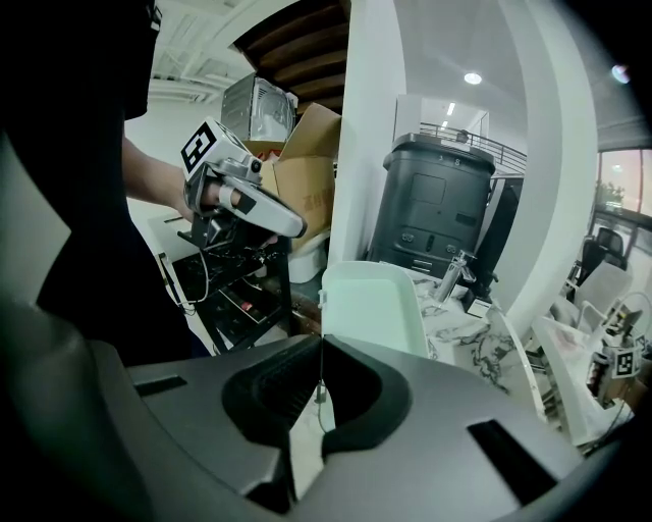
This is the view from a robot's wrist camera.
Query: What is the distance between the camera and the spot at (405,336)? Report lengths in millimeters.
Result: 130 mm
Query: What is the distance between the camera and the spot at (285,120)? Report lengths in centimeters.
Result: 114.3 cm
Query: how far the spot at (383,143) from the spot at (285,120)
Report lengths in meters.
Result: 0.925 m
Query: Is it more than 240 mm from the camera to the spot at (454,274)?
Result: yes
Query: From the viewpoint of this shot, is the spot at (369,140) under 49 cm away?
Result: no
